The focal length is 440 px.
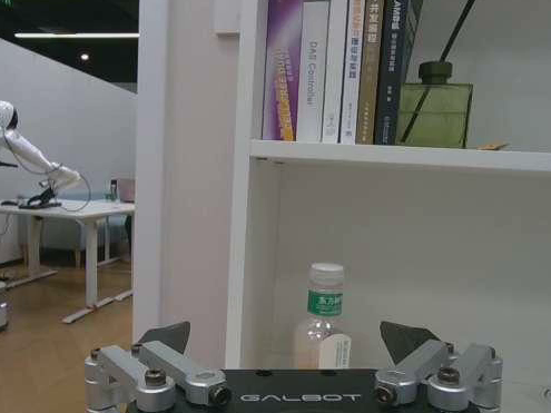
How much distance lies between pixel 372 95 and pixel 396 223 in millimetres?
257

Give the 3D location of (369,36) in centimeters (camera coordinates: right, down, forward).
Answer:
(10.7, -19.6, 51.6)

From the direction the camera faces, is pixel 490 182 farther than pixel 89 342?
No

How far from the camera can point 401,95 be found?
57.3cm

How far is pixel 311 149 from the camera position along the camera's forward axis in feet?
1.580

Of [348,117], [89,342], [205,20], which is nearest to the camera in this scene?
[348,117]

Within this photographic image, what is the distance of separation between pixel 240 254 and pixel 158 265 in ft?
1.076

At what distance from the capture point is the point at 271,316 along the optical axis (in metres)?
0.730

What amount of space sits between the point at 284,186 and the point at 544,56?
1.406 ft

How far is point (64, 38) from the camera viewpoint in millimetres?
5927

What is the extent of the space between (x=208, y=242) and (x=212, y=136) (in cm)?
18.4

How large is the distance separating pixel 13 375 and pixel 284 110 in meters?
2.251

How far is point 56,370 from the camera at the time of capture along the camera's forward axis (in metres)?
2.173

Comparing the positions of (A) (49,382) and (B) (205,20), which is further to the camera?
(A) (49,382)

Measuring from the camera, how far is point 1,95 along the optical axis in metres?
3.943

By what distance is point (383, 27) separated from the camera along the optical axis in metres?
0.513

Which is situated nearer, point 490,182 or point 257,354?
point 257,354

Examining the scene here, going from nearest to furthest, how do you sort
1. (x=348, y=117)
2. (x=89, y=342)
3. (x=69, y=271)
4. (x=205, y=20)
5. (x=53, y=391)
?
1. (x=348, y=117)
2. (x=205, y=20)
3. (x=53, y=391)
4. (x=89, y=342)
5. (x=69, y=271)

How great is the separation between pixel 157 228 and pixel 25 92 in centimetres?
425.5

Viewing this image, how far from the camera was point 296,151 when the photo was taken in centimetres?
48.5

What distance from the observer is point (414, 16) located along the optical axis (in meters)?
0.622

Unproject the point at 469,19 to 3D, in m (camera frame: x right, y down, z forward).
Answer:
(0.288, -0.278, 0.669)

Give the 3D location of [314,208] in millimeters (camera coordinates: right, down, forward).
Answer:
(64, 4, 725)
